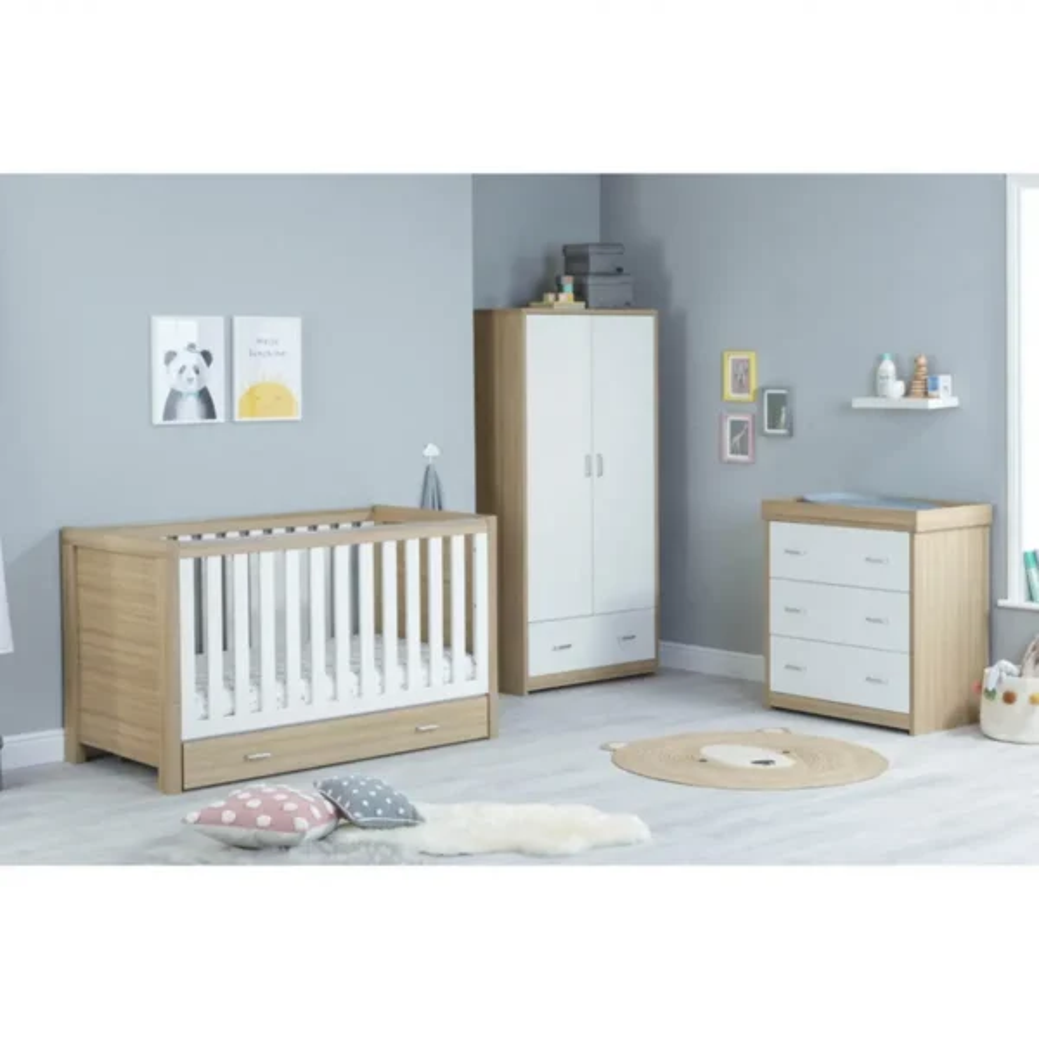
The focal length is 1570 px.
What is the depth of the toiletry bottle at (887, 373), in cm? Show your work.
Endpoints: (888, 353), (888, 399)
Actual size ≈ 15.3 cm
Apparent size = 399 − 353 = 46 px
Distance = focal length × actual size / apparent size = 1570 × 15.3 / 46 = 522.2 cm
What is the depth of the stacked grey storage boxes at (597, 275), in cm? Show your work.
Endpoints: (564, 275), (630, 275)
Actual size ≈ 24.8 cm
Apparent size = 630 − 564 = 66 px
Distance = focal length × actual size / apparent size = 1570 × 24.8 / 66 = 589.9 cm
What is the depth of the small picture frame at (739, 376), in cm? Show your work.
Endpoints: (739, 350), (739, 402)
Actual size ≈ 19.7 cm
Apparent size = 402 − 350 = 52 px
Distance = focal length × actual size / apparent size = 1570 × 19.7 / 52 = 594.8 cm
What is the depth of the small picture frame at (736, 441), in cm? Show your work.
Endpoints: (738, 413), (737, 464)
Actual size ≈ 19.2 cm
Apparent size = √((738 − 737)² + (464 − 413)²) = 51 px
Distance = focal length × actual size / apparent size = 1570 × 19.2 / 51 = 591.1 cm
